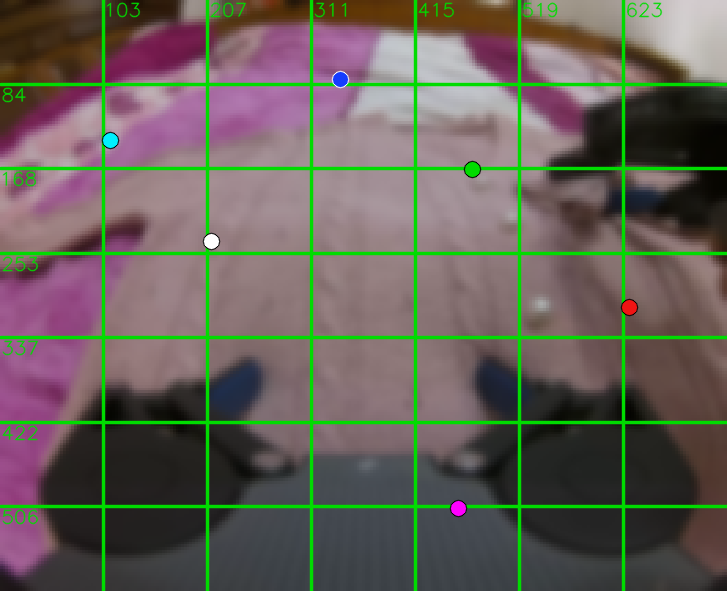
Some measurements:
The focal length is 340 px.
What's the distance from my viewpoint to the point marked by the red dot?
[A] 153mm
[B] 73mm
A
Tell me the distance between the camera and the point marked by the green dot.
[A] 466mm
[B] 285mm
B
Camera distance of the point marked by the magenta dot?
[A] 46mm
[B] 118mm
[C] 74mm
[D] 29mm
A
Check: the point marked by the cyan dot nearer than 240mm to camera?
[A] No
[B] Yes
A
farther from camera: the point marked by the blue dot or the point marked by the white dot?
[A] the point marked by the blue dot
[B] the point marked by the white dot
A
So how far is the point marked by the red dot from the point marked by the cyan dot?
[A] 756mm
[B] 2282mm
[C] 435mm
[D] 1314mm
A
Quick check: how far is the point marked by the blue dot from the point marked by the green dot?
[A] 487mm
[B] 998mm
A
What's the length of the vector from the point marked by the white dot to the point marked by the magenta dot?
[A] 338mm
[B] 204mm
B
